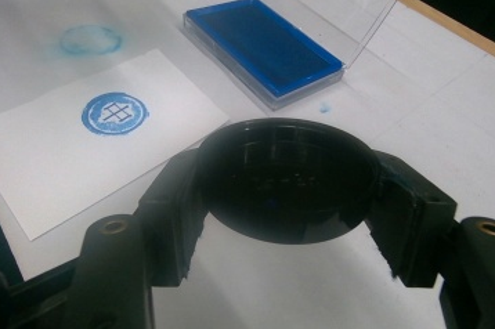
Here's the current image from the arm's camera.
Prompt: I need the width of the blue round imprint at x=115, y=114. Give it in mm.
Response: In reality, the blue round imprint at x=115, y=114 is 44 mm wide.

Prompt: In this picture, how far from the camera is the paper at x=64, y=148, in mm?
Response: In this image, the depth of the paper at x=64, y=148 is roughly 191 mm.

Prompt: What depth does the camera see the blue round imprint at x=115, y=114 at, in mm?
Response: From where the picture was taken, the blue round imprint at x=115, y=114 is about 214 mm away.

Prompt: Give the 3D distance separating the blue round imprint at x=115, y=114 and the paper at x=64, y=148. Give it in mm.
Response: The blue round imprint at x=115, y=114 and the paper at x=64, y=148 are 41 mm apart.

